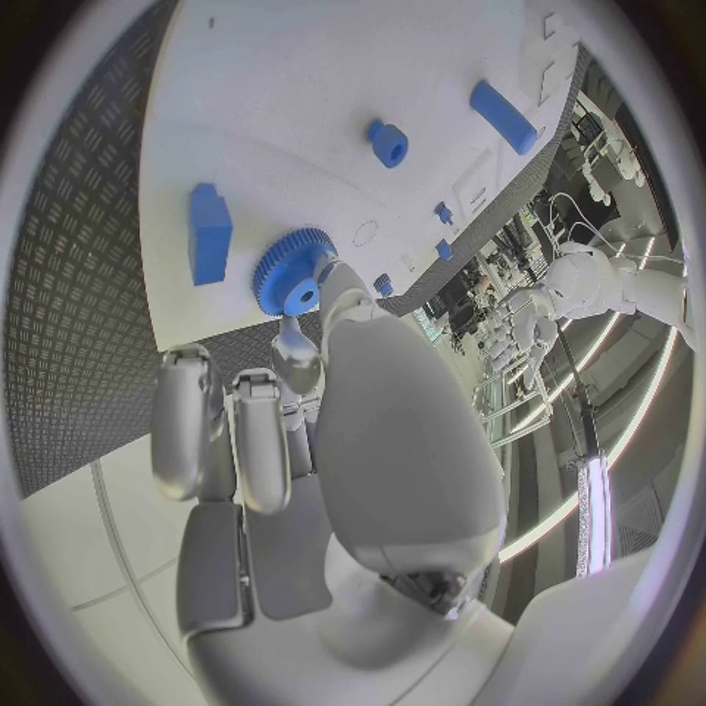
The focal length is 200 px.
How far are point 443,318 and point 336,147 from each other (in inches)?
76.62

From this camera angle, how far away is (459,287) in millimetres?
1620

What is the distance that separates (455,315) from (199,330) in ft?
6.491

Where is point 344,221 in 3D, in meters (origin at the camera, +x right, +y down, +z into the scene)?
(-0.001, -0.072, 0.126)

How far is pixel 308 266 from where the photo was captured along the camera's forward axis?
0.379ft

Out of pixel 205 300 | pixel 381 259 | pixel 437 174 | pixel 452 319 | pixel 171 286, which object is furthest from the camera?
pixel 452 319

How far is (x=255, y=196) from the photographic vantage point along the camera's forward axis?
2.90 inches

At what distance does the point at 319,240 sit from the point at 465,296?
73.69 inches

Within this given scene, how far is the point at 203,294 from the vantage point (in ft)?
0.321

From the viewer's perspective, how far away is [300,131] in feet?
0.199

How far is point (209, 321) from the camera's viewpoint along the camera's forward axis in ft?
0.389

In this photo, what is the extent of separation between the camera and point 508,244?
24.35 inches

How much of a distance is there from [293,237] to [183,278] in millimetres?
63

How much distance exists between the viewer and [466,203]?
0.197 m

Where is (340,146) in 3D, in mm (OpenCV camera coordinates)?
(-3, -79, 76)

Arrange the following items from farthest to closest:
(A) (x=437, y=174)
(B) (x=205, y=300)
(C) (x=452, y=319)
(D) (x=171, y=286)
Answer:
(C) (x=452, y=319), (A) (x=437, y=174), (B) (x=205, y=300), (D) (x=171, y=286)

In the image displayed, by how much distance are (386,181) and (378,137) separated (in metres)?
0.060

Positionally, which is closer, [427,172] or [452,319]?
[427,172]

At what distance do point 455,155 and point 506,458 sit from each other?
10.181ft

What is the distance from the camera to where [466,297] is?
5.244ft

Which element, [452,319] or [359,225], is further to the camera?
[452,319]

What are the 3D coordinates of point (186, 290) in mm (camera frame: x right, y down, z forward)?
(-87, -27, 86)
